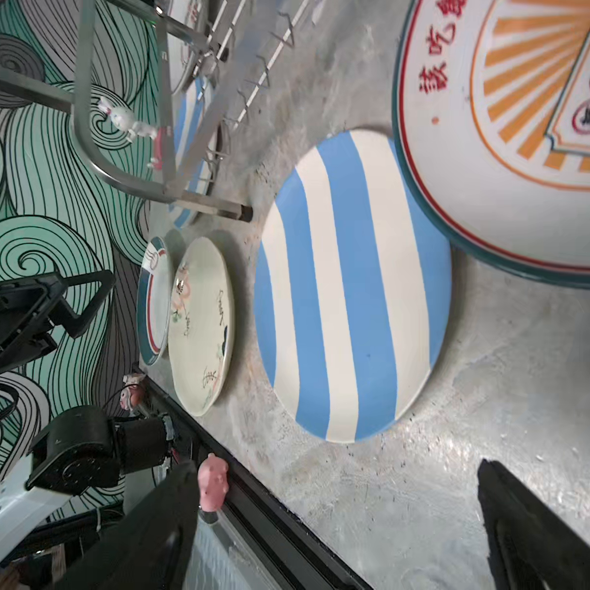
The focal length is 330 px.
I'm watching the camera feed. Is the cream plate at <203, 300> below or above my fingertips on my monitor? The cream plate at <203, 300> appears above the fingertips in the frame.
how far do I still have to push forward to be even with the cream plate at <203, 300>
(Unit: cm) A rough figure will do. Still 32 cm.
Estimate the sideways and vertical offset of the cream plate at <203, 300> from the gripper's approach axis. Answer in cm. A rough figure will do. Shift 17 cm to the left and 12 cm down.
